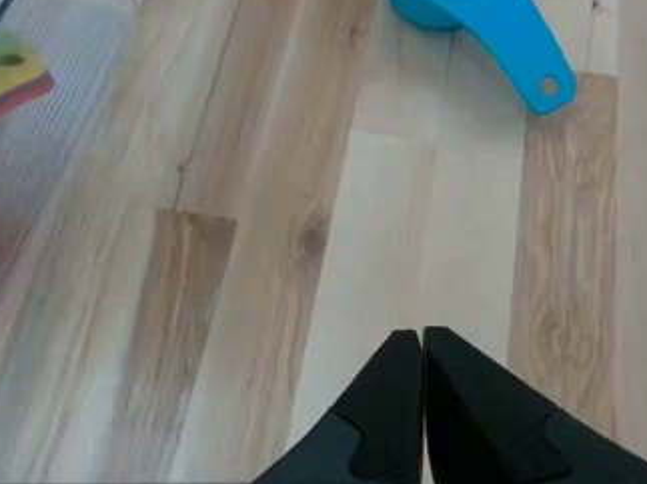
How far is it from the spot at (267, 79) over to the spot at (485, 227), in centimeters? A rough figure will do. Around 14 centimeters, point to point.
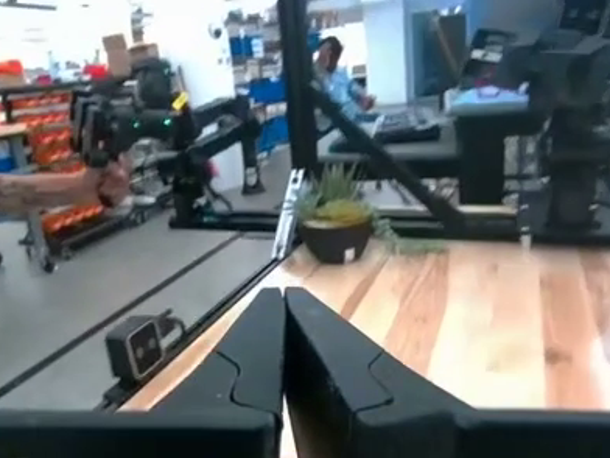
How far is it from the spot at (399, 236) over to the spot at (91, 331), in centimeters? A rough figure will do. Around 245 centimeters, point to point.
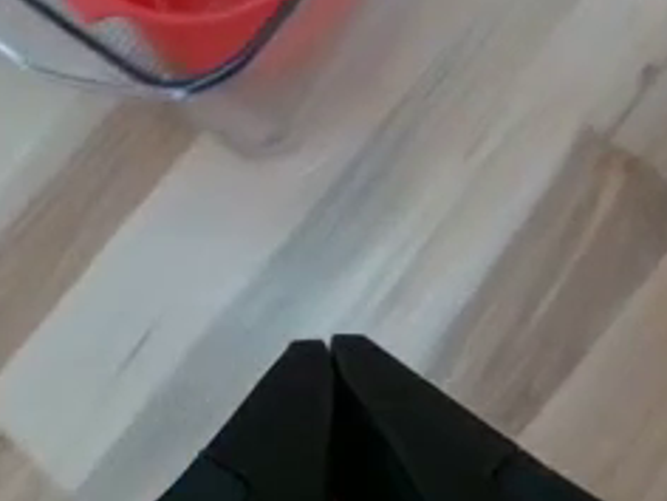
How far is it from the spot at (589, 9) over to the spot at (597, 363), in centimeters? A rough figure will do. Around 11 centimeters, point to point.
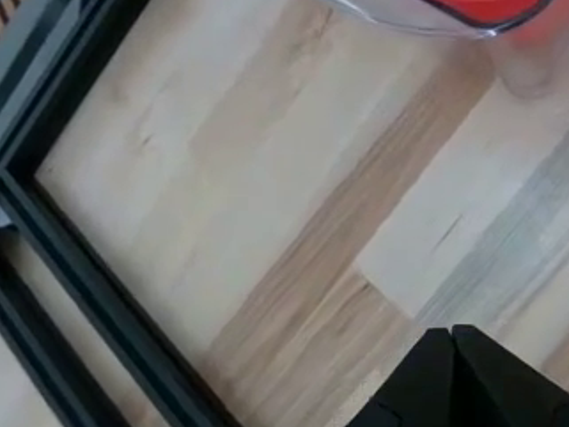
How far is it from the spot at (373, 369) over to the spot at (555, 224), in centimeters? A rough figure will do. Around 11 centimeters, point to point.
